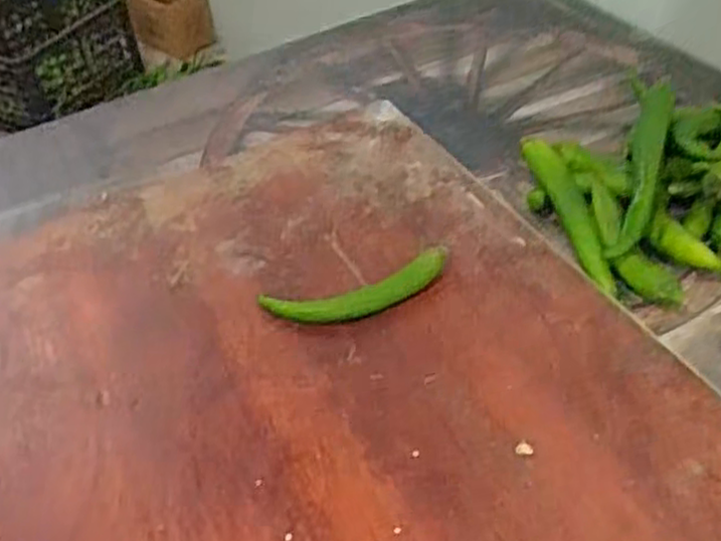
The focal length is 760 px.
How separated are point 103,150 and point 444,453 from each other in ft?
1.623

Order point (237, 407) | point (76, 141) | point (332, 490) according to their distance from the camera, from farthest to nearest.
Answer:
point (76, 141) → point (237, 407) → point (332, 490)

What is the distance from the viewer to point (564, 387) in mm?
460

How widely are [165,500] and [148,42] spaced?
1987 millimetres

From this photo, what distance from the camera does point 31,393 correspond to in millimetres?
493

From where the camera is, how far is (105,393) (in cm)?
48.4

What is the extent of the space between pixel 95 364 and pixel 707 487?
0.379 metres

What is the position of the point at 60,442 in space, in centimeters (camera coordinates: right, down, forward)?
(-18.6, 10.7, 46.9)

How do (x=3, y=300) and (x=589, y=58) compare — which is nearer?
(x=3, y=300)

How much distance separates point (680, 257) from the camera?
0.526 m

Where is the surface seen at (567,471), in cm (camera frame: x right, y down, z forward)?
(11.5, 11.1, 41.8)

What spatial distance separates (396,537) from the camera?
1.296ft

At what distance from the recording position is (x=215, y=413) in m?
0.473

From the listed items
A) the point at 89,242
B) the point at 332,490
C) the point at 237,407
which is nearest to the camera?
the point at 332,490

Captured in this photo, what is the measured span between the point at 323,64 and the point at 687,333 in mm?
505

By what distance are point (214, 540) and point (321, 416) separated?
96mm

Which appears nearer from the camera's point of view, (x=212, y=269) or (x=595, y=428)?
(x=595, y=428)

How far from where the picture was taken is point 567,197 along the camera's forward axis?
597 mm

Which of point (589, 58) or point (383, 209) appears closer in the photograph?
point (383, 209)

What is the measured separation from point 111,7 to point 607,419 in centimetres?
205.4

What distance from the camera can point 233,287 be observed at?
0.554m

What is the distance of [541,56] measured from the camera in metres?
0.806

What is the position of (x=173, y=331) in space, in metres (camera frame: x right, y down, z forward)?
(-0.130, 0.042, 0.525)
